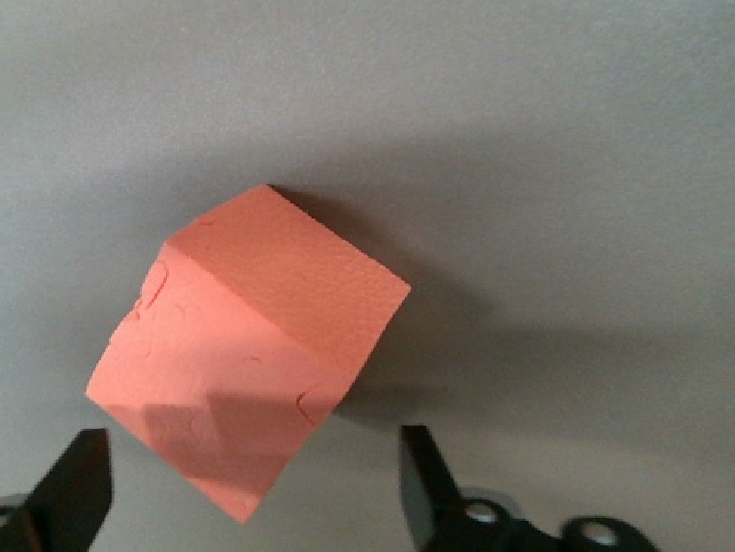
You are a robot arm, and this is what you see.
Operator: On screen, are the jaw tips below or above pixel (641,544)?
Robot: above
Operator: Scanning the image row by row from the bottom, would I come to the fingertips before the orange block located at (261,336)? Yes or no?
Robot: yes
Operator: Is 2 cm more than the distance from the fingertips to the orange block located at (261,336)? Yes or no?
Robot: no
